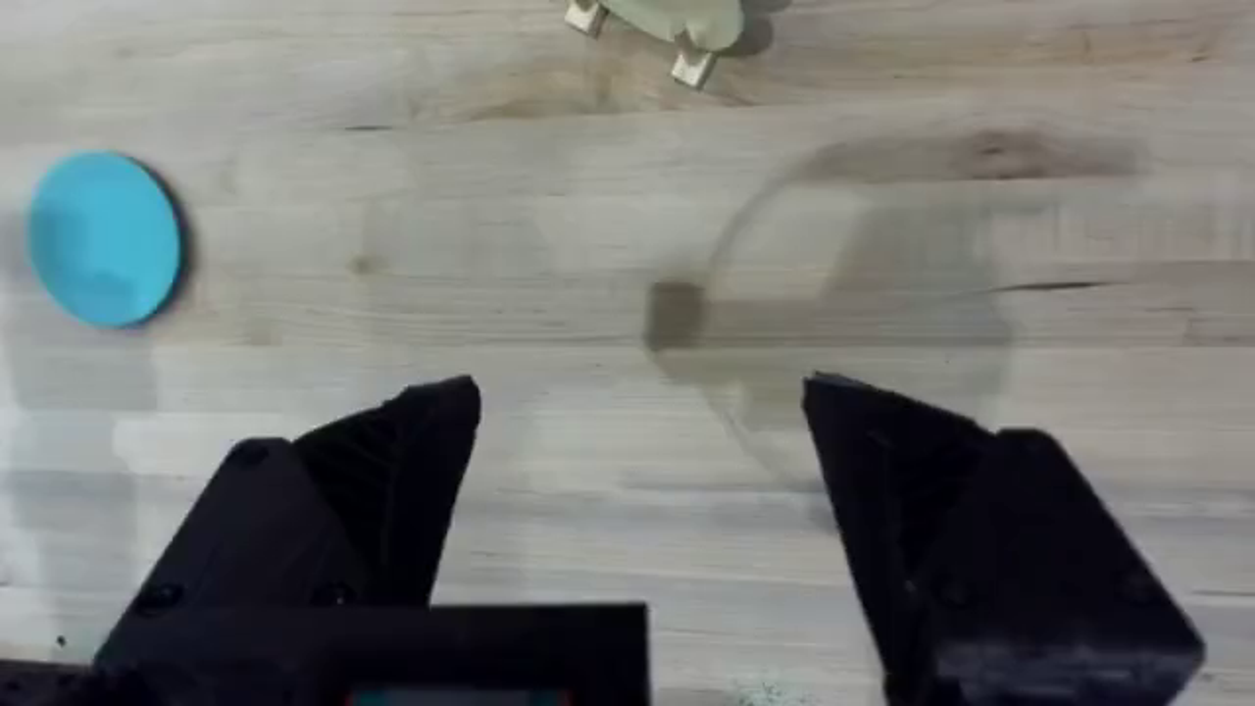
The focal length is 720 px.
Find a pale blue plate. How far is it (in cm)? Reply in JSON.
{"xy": [106, 244], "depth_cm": 48.1}
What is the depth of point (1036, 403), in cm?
40.1
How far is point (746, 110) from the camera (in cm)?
40.5
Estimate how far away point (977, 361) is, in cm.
40.3
